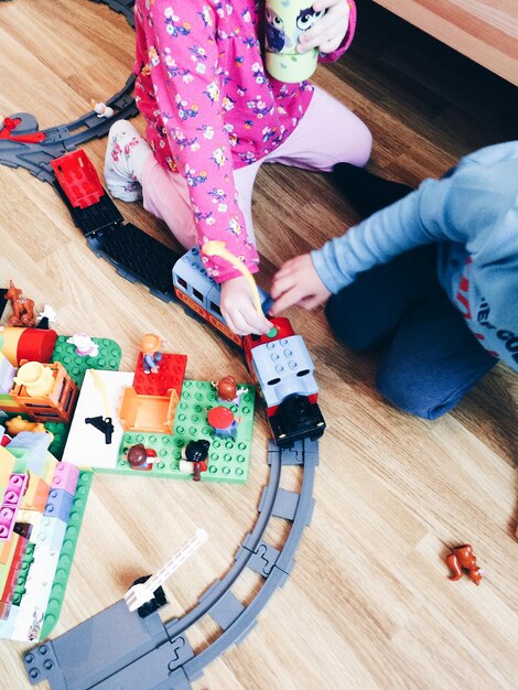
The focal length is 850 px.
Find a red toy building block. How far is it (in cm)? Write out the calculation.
Position in the image: (78, 179)
Opposite edges: (65, 155), (92, 204)
Apparent size = √((92 - 65)² + (204 - 155)²) = 56 px
True size ≈ 7.9 cm
Depth = focal length · true size / apparent size = 850 · 7.9 / 56 = 119.9 cm
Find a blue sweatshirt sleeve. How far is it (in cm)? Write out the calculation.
Position in the image: (384, 235)
Opposite edges: (319, 275), (449, 193)
Apparent size = √((449 - 319)² + (275 - 193)²) = 154 px
True size ≈ 17.0 cm
Depth = focal length · true size / apparent size = 850 · 17.0 / 154 = 93.8 cm
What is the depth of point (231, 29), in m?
0.946
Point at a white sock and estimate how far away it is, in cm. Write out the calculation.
Position in the image: (125, 161)
Opposite edges: (125, 120), (125, 201)
Apparent size = 201 - 120 = 81 px
True size ≈ 11.3 cm
Depth = focal length · true size / apparent size = 850 · 11.3 / 81 = 118.6 cm
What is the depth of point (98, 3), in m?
1.420
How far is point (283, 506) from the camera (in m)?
1.036
